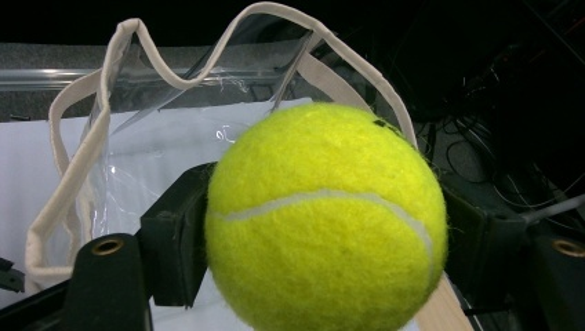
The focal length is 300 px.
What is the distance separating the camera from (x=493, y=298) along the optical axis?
0.07 meters

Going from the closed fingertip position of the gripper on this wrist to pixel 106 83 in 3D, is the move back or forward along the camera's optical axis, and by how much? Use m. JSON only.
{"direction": "forward", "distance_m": 0.068}

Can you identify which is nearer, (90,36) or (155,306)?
(155,306)

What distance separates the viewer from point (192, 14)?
3.755ft

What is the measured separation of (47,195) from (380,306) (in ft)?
1.27

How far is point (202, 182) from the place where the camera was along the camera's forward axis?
0.277 ft

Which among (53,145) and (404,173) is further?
(53,145)

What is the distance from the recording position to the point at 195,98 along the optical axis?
0.45 metres

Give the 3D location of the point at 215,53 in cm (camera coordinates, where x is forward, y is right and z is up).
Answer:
(23.6, -6.0, 8.8)

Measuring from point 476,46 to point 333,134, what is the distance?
1497 mm

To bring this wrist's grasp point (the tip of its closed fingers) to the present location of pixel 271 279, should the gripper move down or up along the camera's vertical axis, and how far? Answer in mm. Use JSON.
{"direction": "down", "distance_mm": 18}

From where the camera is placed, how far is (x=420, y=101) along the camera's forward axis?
1546 millimetres

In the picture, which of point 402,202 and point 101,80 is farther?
point 101,80

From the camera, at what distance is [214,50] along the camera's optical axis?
238mm

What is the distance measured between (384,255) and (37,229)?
14.1cm

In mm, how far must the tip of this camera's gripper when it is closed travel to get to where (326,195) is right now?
51

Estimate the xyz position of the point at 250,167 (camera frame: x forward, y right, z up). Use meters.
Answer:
(0.069, -0.010, -0.001)

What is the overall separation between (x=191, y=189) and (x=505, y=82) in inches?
77.00

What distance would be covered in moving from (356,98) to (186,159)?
231 mm

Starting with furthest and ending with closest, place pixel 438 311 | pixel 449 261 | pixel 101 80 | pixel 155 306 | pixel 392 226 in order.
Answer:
pixel 438 311, pixel 155 306, pixel 101 80, pixel 449 261, pixel 392 226

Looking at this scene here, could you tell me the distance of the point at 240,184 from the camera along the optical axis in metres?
0.07

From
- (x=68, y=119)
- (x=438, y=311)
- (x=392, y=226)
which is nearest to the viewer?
(x=392, y=226)

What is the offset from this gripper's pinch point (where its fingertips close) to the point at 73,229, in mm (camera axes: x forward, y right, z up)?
(44, -124, -28)

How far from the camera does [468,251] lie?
2.91 inches

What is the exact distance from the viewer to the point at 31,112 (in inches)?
41.48

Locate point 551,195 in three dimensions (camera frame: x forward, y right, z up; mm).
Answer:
(1473, 1284, -150)

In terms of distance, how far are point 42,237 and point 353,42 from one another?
1.43 meters
